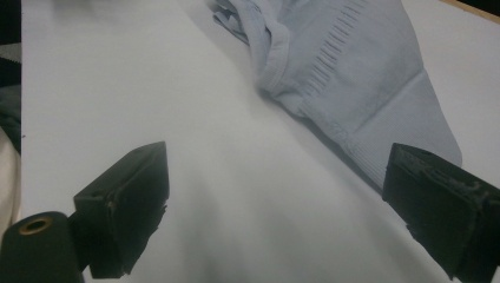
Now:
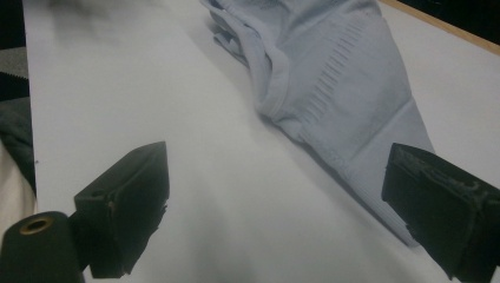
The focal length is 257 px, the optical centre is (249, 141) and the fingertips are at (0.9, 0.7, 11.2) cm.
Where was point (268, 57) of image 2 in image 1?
[268, 30]
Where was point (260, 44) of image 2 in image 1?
[259, 17]
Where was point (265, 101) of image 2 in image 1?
[264, 74]
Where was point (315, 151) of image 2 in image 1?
[316, 125]
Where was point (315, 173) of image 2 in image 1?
[315, 149]
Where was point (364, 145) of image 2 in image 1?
[371, 117]
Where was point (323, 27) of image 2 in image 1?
out of view
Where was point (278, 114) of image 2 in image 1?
[277, 88]
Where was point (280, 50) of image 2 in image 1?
[281, 24]
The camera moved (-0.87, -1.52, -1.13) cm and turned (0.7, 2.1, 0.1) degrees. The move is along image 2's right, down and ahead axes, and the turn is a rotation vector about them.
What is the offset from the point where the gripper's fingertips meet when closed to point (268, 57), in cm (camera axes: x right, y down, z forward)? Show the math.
Same point in image 1: (268, 30)
Lens distortion: small
With the camera's turn undone = (268, 30) rotated by (-0.7, -2.1, -0.1) degrees = (258, 34)
Disparity in y = 34 - 57 = -23 px
Pixels from centre = 34 - 141 = -107 px
Depth = (focal length * move down - pixels from centre * move ahead) / disparity = (257 * (-1.52) - (-107) * (-1.13)) / (-23) = (-390.64 - 120.91) / (-23) = -511.55 / (-23) = 22.2 cm
Right of the camera = (x - centre x) * depth / focal length = (268 - 249) * 22.2 / 257 = 1.6 cm
Down from the camera = (y - centre y) * depth / focal length = (57 - 141) * 22.2 / 257 = -7.3 cm
Offset = (right, down, depth) - fingertips = (1.6, -7.3, 22.2) - (0.9, 0.7, 11.2) = (0.7, -8.0, 11.0) cm
Would closing now pinch that exact spot? no
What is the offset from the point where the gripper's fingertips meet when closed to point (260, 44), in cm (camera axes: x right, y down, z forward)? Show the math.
Same point in image 1: (259, 17)
Lens distortion: small
With the camera's turn undone = (259, 17) rotated by (-0.7, -2.1, -0.1) degrees = (249, 21)
Disparity in y = 21 - 44 = -23 px
Pixels from centre = 21 - 141 = -120 px
Depth = (focal length * move down - pixels from centre * move ahead) / disparity = (257 * (-1.52) - (-120) * (-1.13)) / (-23) = (-390.64 - 135.6) / (-23) = -526.24 / (-23) = 22.9 cm
Right of the camera = (x - centre x) * depth / focal length = (260 - 249) * 22.9 / 257 = 1.0 cm
Down from the camera = (y - centre y) * depth / focal length = (44 - 141) * 22.9 / 257 = -8.6 cm
Offset = (right, down, depth) - fingertips = (1.0, -8.6, 22.9) - (0.9, 0.7, 11.2) = (0.1, -9.3, 11.7) cm
Would closing now pinch that exact spot? no
